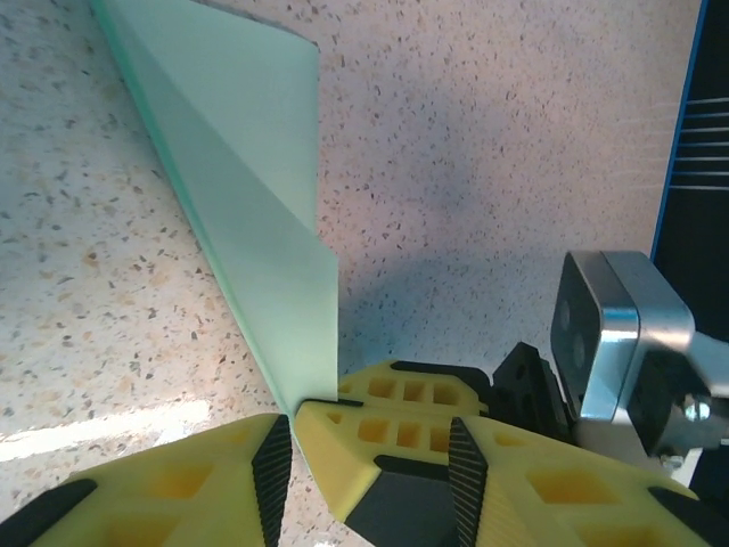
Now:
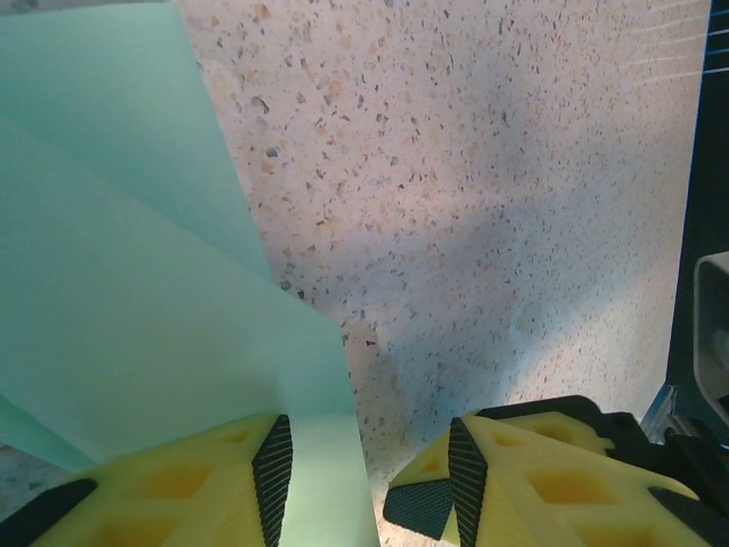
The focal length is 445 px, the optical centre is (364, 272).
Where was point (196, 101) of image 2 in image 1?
[352, 79]
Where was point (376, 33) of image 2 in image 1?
[437, 75]
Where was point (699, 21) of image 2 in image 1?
[663, 144]
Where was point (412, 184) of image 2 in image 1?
[440, 164]
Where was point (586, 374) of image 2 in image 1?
hidden
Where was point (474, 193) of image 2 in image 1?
[475, 188]
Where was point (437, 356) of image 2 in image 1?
[435, 282]
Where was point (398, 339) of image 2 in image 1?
[414, 254]
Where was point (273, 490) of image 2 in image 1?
on the gripper
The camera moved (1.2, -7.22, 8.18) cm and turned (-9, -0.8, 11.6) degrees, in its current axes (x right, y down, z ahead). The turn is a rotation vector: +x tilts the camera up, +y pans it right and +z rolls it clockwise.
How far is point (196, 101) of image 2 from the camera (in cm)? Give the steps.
In image 1: (352, 79)
Lens distortion: small
Corrected for the turn = (352, 79) rotated by (9, 0.8, -11.6) degrees = (308, -4)
Disparity in x = 308 − 196 = 112 px
Pixels from centre = 308 − 364 = -56 px
Depth = (focal length × move right − pixels from centre × move ahead) / disparity = (445 × 1.2 − (-56) × 8.18) / 112 = (534 − (-458.08)) / 112 = 992.08 / 112 = 8.9 cm
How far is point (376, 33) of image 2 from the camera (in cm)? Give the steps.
In image 1: (437, 75)
Lens distortion: small
Corrected for the turn = (437, 75) rotated by (9, 0.8, -11.6) degrees = (398, -29)
Disparity in y = -29 − 33 = -62 px
Pixels from centre = -29 − 272 = -301 px
Depth = (focal length × move down − pixels from centre × move ahead) / disparity = (445 × (-7.22) − (-301) × 8.18) / (-62) = (-3212.9 − (-2462.18)) / (-62) = -750.72 / (-62) = 12.1 cm
